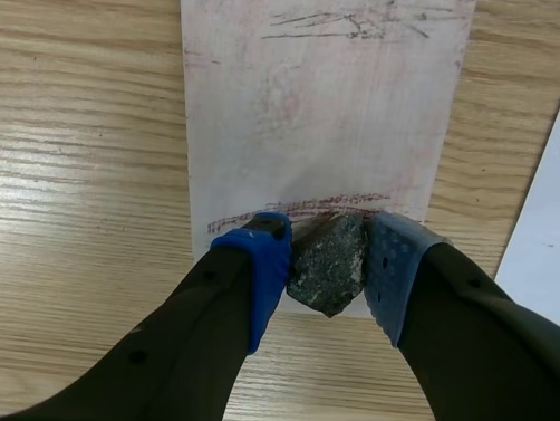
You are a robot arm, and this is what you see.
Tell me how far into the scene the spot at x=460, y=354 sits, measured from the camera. 0.091 m
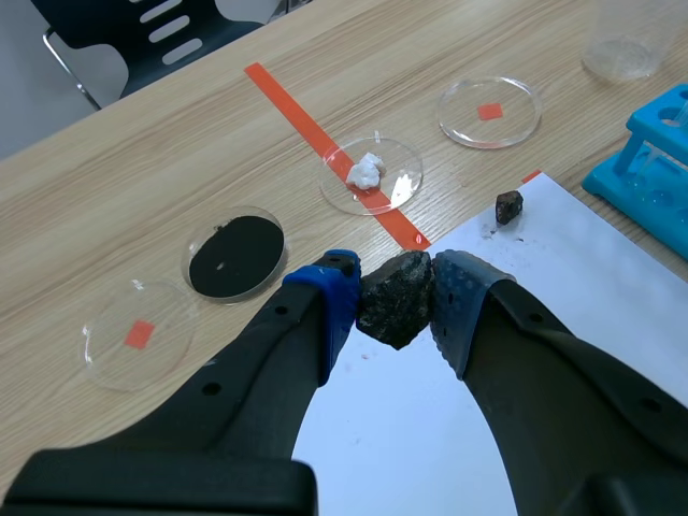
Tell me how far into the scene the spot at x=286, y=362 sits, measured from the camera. 0.091 m
